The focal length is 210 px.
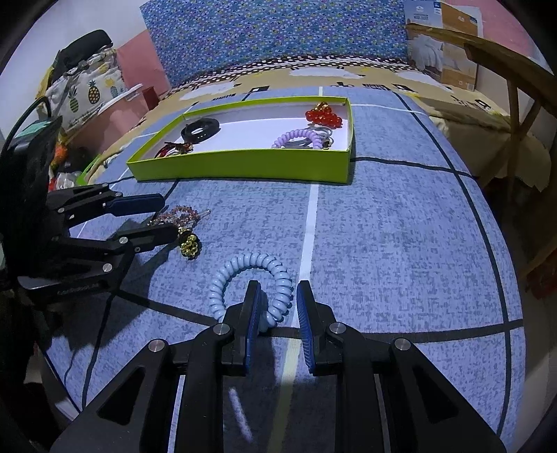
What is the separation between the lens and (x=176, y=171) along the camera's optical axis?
217 millimetres

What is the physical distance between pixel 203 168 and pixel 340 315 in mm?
183

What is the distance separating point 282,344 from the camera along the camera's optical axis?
10.7cm

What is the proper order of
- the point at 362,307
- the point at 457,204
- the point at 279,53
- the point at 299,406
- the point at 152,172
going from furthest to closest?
1. the point at 279,53
2. the point at 152,172
3. the point at 457,204
4. the point at 362,307
5. the point at 299,406

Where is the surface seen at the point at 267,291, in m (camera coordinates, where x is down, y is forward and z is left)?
(0.036, 0.129, 0.006)

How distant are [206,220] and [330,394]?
158 mm

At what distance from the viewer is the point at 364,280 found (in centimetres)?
12.3

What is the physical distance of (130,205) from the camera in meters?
0.16

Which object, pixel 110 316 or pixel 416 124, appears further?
pixel 416 124

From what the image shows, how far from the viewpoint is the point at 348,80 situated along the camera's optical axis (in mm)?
625

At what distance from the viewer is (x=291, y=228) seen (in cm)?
15.8

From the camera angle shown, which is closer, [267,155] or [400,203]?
[400,203]

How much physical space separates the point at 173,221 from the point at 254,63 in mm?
1387

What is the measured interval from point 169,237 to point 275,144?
0.14 metres

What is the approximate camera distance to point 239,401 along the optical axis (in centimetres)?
8.9

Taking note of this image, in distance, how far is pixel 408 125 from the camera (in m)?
0.23

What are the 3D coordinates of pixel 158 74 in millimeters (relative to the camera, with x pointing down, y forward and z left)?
(-1163, 1057, 862)

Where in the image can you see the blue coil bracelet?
[250,278]
